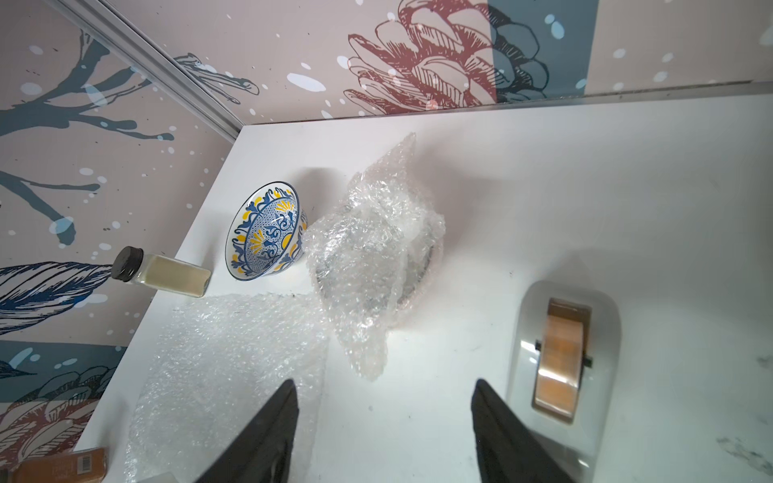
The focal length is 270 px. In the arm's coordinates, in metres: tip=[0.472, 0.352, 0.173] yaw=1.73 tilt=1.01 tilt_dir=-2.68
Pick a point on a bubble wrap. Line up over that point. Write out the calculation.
Bubble wrap: pixel (374, 247)
Where the gripper would land: (466, 392)
Gap right in the picture ≈ -0.051 m
Gap up in the picture ≈ 0.101 m
Picture right, in the arm's axes = (cos(yaw), sin(yaw)) = (cos(1.73), sin(1.73)) = (-0.159, 0.987)
Picture up, in the arm's axes = (-sin(yaw), cos(yaw)) = (-0.987, -0.159)
Move = gap right × picture right + gap up × picture up = -0.051 × (-0.159, 0.987) + 0.101 × (-0.987, -0.159) = (-0.092, -0.066) m
New position = tip + move = (0.472, 0.352) + (-0.092, -0.066) = (0.380, 0.286) m
Length of the move = √((-0.092)² + (-0.066)²) = 0.113 m
Lined up already (within 0.02 m)? 0.113 ≥ 0.02, so no
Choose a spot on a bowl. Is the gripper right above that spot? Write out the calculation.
Bowl: pixel (264, 244)
Where the gripper would land: (466, 392)
Gap right in the picture ≈ -0.248 m
Gap up in the picture ≈ 0.165 m
Picture right, in the arm's axes = (cos(yaw), sin(yaw)) = (cos(1.73), sin(1.73)) = (-0.159, 0.987)
Picture up, in the arm's axes = (-sin(yaw), cos(yaw)) = (-0.987, -0.159)
Move = gap right × picture right + gap up × picture up = -0.248 × (-0.159, 0.987) + 0.165 × (-0.987, -0.159) = (-0.123, -0.271) m
New position = tip + move = (0.472, 0.352) + (-0.123, -0.271) = (0.349, 0.081) m
Length of the move = √((-0.123)² + (-0.271)²) = 0.298 m
Lined up (within 0.02 m)? 0.298 ≥ 0.02, so no
